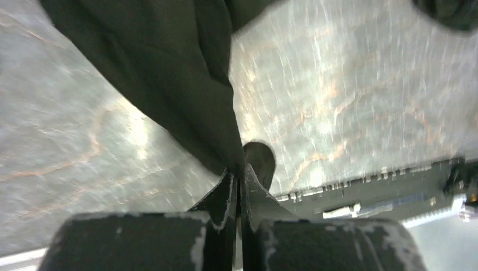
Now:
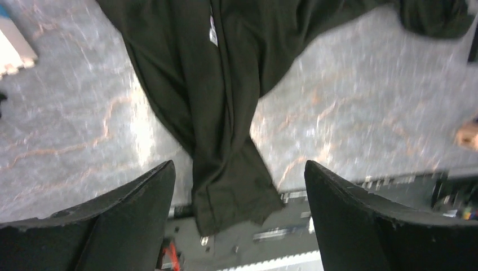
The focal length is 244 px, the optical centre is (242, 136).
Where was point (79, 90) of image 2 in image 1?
[56, 100]
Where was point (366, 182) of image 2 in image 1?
[381, 174]
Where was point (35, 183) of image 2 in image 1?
[21, 208]
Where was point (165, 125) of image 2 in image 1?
[164, 133]
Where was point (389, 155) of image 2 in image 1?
[408, 145]
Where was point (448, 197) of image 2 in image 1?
[462, 181]
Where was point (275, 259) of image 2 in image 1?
hidden
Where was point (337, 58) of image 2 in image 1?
[361, 42]
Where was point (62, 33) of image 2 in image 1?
[23, 30]
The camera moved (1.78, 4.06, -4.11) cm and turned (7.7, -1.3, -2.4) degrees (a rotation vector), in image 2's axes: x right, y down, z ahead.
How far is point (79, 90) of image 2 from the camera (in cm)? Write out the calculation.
Same point in image 1: (56, 100)
Lens distortion: small
Corrected for the turn = (56, 100) rotated by (-7.7, 1.3, 2.4) degrees = (68, 126)
Parallax in y = 126 - 90 = 36 px
Pixels from centre = 126 - 136 = -10 px
Depth = (focal length · move down - pixels from centre · move ahead) / parallax = (244 · 4.06 - (-10) · (-4.11)) / 36 = (990.64 - 41.1) / 36 = 949.54 / 36 = 26.4 cm
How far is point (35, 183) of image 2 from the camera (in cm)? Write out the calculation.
Same point in image 1: (21, 208)
Lens distortion: small
Corrected for the turn = (21, 208) rotated by (-7.7, 1.3, 2.4) degrees = (17, 234)
Parallax in y = 234 - 183 = 51 px
Pixels from centre = 234 - 136 = 98 px
Depth = (focal length · move down - pixels from centre · move ahead) / parallax = (244 · 4.06 - 98 · (-4.11)) / 51 = (990.64 - (-402.78)) / 51 = 1393.42 / 51 = 27.3 cm
